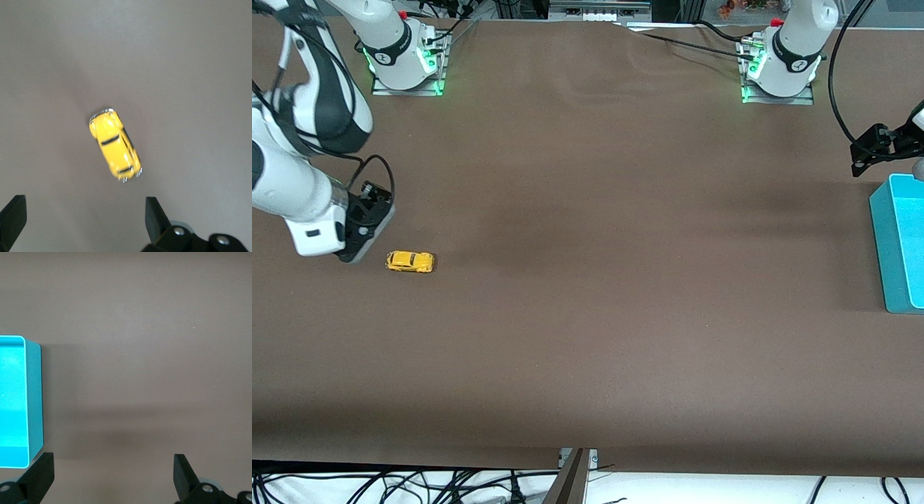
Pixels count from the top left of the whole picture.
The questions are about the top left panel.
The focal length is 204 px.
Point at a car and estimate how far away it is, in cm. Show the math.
Location: (115, 152)
Opposite edges: (99, 113), (131, 177)
Span in pixels = √((131 − 99)² + (177 − 113)²) = 72 px
Actual span ≈ 10.6 cm
Depth = focal length × actual span ÷ span in pixels = 204 × 10.6 ÷ 72 = 30.0 cm
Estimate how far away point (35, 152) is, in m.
0.339
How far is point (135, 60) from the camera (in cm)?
29.5
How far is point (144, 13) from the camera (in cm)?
28.2
